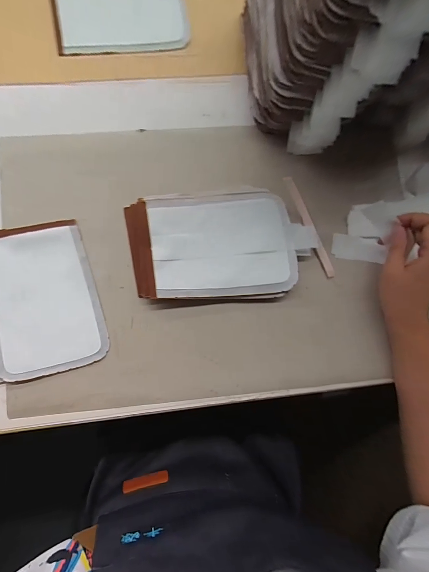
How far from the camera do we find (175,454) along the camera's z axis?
433mm

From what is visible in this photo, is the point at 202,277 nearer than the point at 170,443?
Yes

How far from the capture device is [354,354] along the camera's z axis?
0.40 m

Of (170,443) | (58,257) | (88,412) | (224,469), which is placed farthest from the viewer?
(170,443)

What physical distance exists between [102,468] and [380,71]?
61.2 centimetres

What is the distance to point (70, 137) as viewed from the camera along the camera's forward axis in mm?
410

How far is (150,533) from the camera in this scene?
229mm

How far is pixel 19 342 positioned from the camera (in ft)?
1.04

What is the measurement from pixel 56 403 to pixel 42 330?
0.09 m

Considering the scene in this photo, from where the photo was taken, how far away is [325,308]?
1.337 ft

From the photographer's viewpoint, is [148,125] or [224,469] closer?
[224,469]

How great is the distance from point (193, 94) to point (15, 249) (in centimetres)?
31.7

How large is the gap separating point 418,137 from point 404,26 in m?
0.19

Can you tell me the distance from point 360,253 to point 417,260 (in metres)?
0.06

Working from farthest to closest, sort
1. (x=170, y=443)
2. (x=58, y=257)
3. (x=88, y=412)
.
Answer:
(x=170, y=443) > (x=58, y=257) > (x=88, y=412)

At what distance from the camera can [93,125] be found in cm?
45.4

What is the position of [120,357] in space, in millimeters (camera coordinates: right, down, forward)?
(-118, 93, 339)

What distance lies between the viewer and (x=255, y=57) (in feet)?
1.42

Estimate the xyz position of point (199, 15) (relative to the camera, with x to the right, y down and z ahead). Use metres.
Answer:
(-0.030, -0.371, 0.489)

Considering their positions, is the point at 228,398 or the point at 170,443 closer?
the point at 228,398

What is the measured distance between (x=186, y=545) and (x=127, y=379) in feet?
0.59

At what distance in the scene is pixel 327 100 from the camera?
1.243ft

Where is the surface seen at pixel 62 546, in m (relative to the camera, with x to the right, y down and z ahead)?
(-0.141, 0.243, 0.216)
